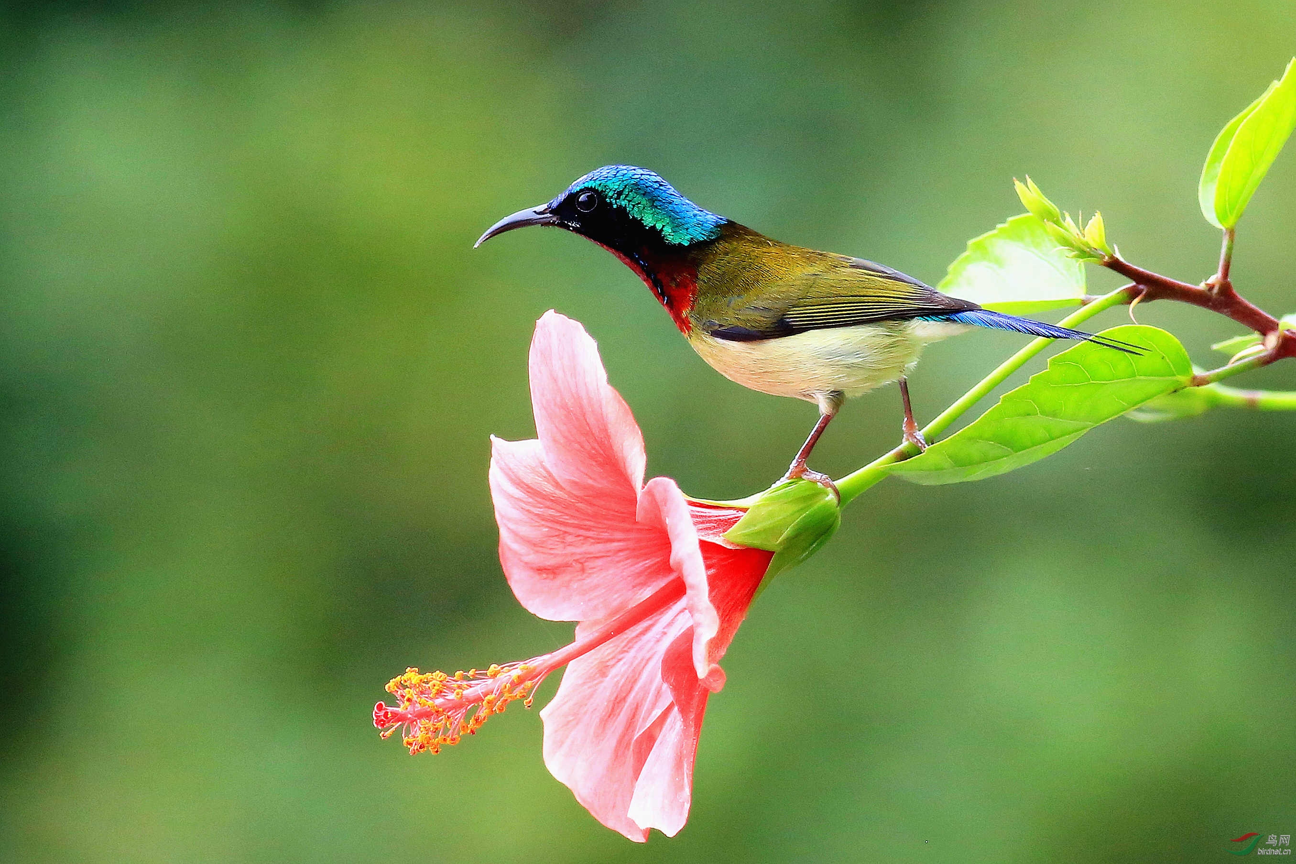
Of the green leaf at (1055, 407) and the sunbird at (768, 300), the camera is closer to the green leaf.
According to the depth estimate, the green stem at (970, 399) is 239 mm from the camera.
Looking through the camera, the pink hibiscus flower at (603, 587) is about 255 mm away.
